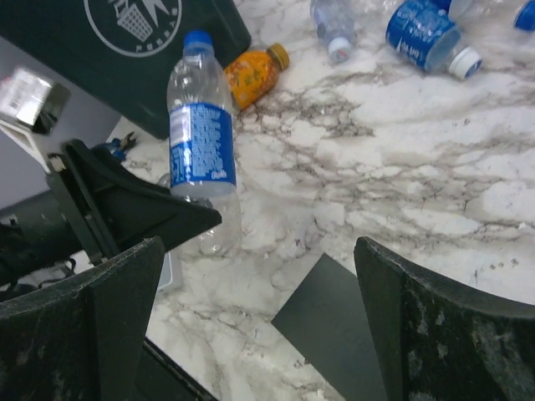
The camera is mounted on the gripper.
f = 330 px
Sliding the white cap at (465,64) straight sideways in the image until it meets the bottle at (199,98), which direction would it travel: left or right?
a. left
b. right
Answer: a
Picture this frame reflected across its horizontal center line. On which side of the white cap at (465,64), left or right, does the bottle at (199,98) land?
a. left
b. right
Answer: a
